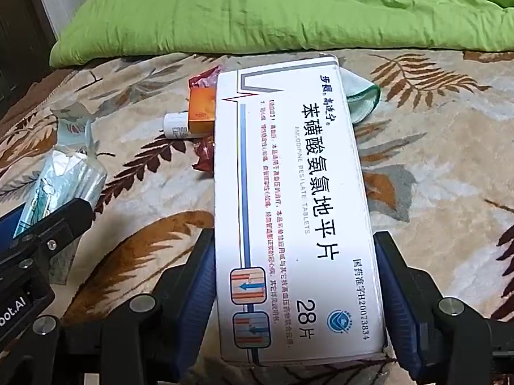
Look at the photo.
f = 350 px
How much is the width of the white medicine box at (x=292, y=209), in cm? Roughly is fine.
5 cm

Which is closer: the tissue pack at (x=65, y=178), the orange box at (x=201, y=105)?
The tissue pack

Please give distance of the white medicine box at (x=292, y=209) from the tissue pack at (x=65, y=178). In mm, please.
139 mm

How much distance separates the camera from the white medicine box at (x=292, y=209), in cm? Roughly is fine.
11 cm

